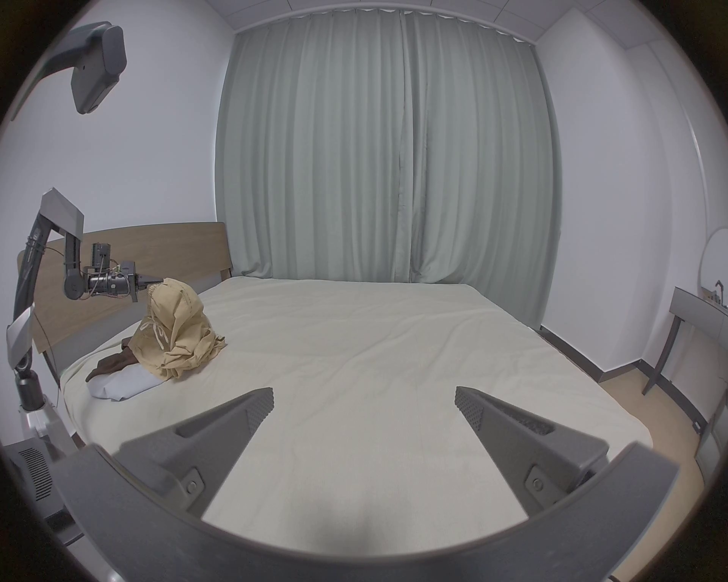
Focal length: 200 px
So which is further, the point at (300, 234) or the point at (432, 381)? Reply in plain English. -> The point at (300, 234) is the more distant one.
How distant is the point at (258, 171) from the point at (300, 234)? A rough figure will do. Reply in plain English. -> Best guess: 0.6m.
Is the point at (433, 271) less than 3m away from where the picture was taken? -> yes
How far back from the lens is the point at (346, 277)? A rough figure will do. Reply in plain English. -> 1.5m or so.
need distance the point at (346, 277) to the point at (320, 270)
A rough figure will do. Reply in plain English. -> roughly 0.2m
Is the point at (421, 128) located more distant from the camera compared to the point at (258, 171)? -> no
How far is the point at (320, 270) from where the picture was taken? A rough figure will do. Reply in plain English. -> The depth is 1.5m.
